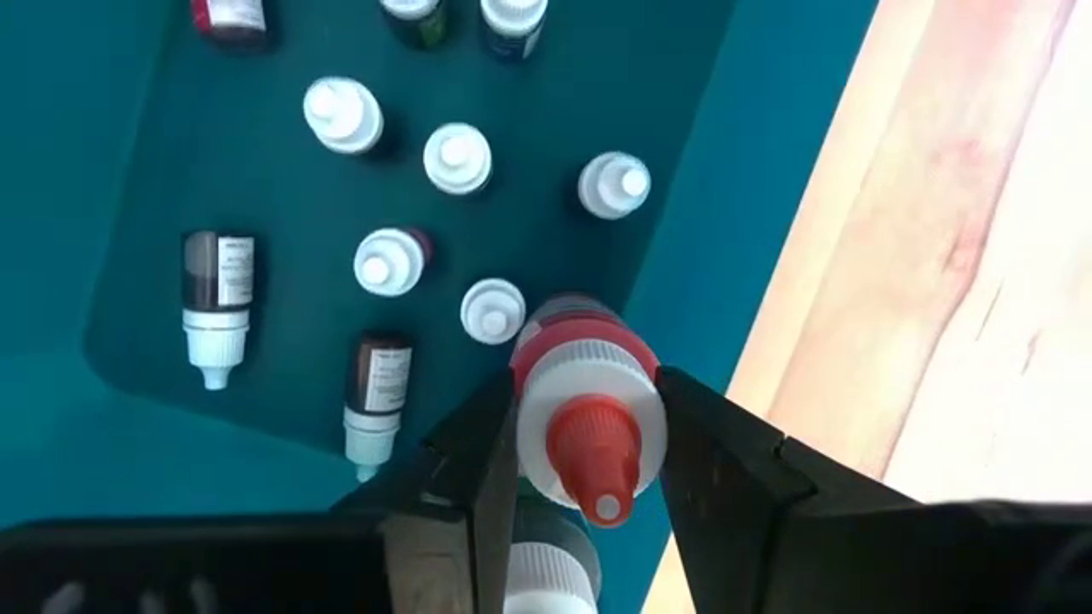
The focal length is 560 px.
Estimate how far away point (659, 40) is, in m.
0.181
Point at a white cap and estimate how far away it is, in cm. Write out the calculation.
Pixel: (495, 307)
Opposite edges: (493, 278), (493, 343)
Size in pixels = 343 - 278 = 65 px
True size ≈ 1.8 cm
Depth = focal length × true size / size in pixels = 560 × 1.8 / 65 = 15.5 cm
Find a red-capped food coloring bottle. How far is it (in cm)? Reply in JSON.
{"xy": [592, 418], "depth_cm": 8.9}
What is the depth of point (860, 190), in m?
0.199
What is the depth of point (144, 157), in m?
0.169
